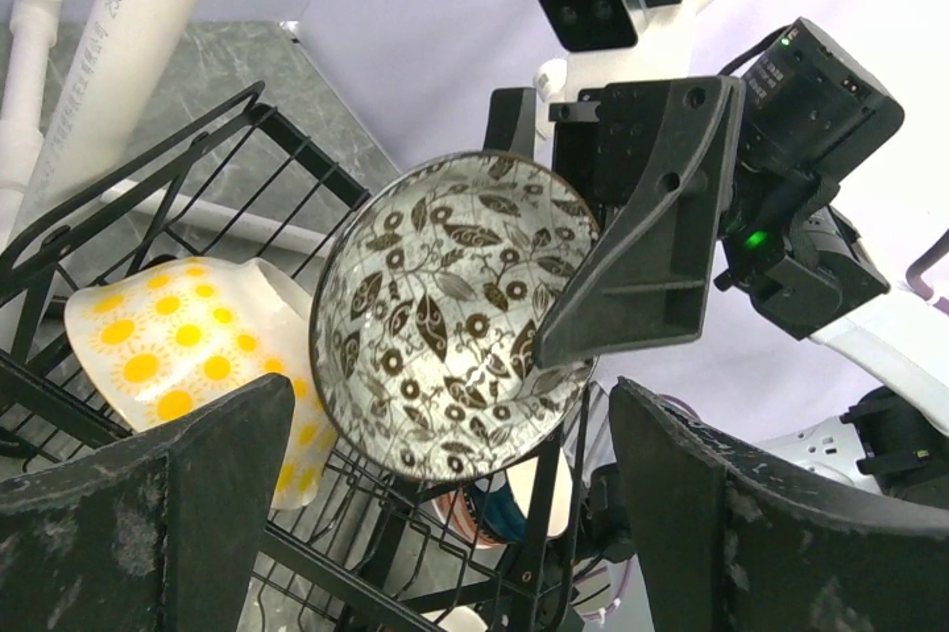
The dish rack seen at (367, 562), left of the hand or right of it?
left

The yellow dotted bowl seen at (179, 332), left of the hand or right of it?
left

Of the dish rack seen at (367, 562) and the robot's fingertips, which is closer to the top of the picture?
the robot's fingertips

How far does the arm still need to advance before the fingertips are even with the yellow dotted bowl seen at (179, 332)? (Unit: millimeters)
approximately 33 mm

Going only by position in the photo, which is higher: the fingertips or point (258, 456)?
the fingertips

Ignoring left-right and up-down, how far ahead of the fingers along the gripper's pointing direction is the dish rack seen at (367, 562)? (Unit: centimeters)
approximately 5.8 cm

